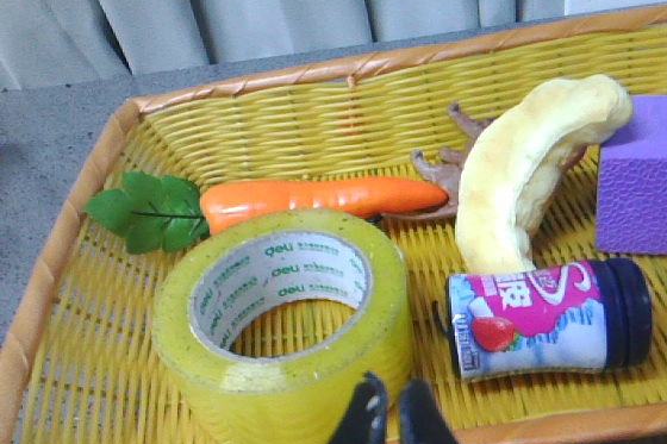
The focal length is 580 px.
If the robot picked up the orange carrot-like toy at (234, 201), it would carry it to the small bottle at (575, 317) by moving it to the right in the frame.
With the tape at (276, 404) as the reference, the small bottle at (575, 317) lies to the right in the picture.
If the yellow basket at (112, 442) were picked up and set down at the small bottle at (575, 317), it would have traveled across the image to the right.
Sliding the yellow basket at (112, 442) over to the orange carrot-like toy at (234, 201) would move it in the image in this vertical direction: up.
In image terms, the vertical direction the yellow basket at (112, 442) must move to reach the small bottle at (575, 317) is up.
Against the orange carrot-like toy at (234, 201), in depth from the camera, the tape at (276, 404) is closer.
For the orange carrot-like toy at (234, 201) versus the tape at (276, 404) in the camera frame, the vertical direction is up.
